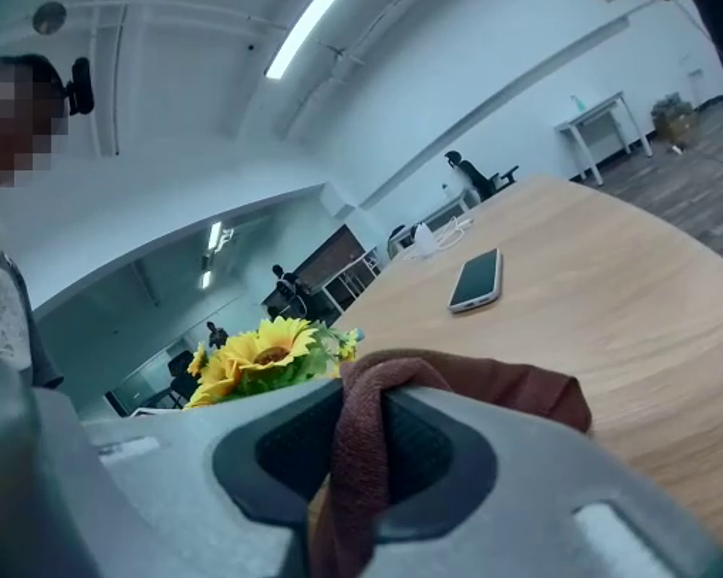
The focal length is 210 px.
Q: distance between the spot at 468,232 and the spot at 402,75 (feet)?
Roughly 9.8 feet
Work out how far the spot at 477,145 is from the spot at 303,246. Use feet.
Roughly 12.9 feet
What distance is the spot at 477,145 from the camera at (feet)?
Roughly 7.3 feet
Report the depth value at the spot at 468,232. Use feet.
Roughly 2.1 feet
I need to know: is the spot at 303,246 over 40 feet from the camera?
No
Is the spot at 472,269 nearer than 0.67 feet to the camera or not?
No
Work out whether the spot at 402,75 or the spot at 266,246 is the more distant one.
The spot at 266,246
